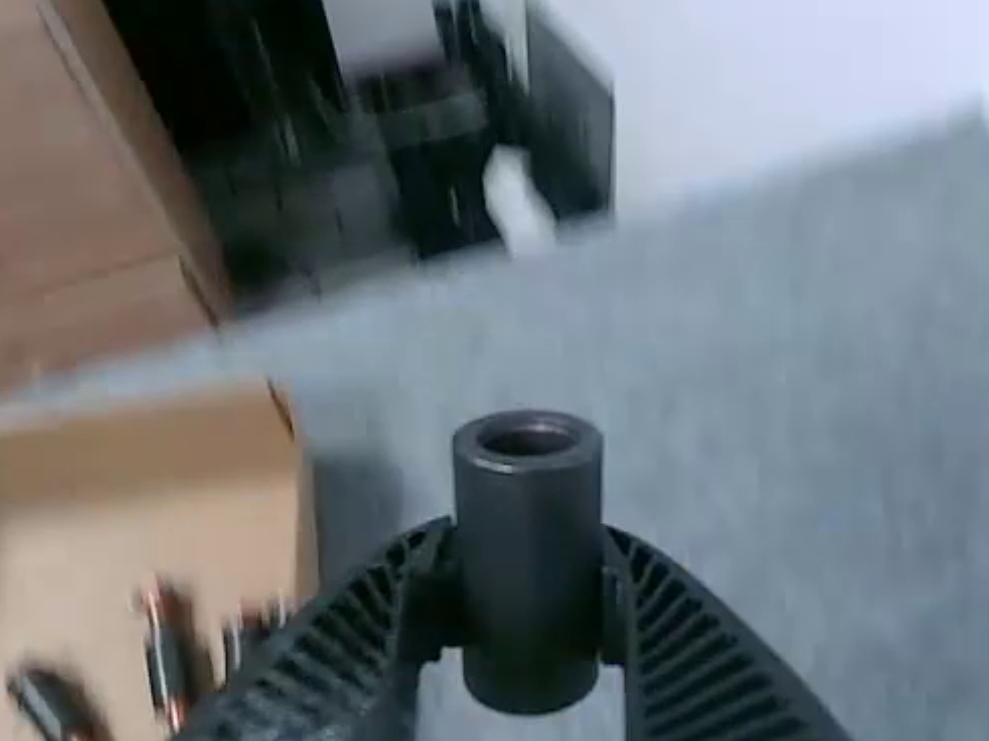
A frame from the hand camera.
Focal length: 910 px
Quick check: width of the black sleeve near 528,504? 19 mm
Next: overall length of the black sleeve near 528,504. 42 mm
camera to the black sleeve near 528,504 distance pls 117 mm
